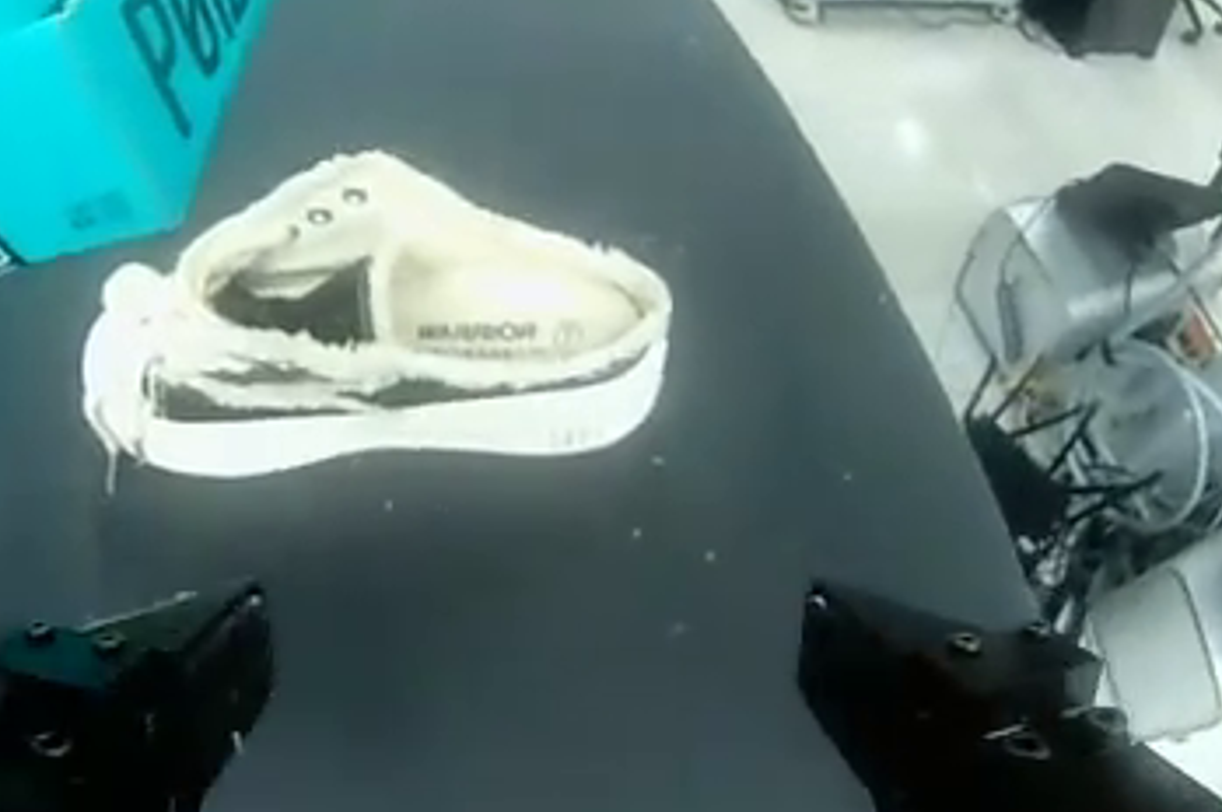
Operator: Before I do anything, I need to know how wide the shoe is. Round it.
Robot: About 12 centimeters
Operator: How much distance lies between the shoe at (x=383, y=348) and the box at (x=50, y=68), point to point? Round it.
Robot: About 24 centimeters
